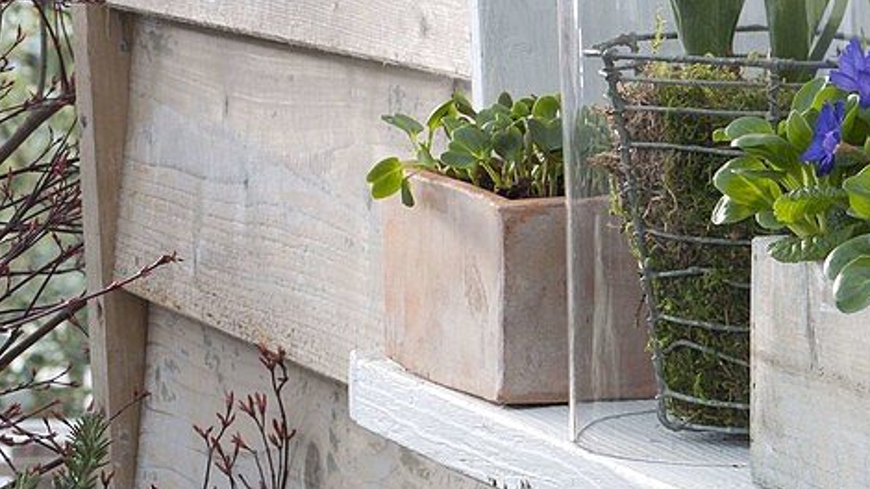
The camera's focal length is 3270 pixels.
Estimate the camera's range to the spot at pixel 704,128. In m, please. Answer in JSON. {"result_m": 1.497}
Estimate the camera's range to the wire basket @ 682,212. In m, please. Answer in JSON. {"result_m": 1.505}
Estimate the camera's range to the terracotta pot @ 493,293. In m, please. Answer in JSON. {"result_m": 1.620}
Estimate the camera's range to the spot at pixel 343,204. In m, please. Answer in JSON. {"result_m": 1.950}
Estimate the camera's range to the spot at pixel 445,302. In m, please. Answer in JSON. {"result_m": 1.668}
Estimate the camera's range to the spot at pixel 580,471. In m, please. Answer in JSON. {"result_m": 1.539}
